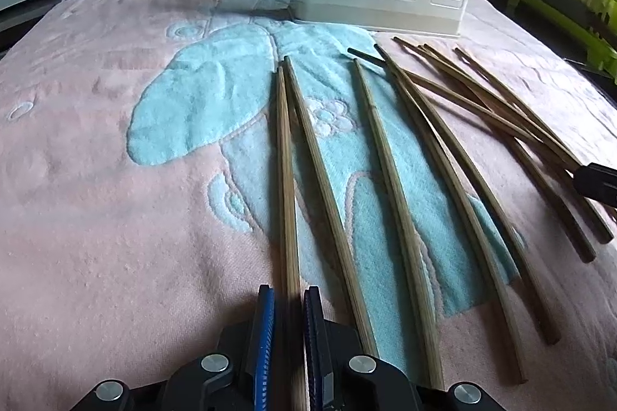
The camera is 12.4 centimeters above the table.
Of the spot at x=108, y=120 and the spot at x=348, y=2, the spot at x=348, y=2 is higher.
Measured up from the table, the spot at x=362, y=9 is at 2.0 centimeters.
